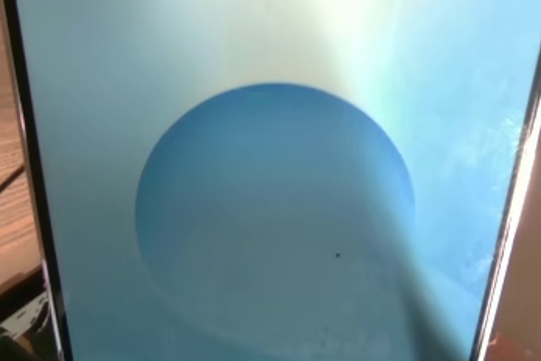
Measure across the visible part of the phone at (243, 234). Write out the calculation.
Physical span ≈ 7.3 cm
Edge pixels: (41, 234), (510, 234)
Apparent span = 510 − 41 = 469 px
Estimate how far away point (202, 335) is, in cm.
8.5
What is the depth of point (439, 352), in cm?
8.5
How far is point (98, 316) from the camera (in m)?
0.084
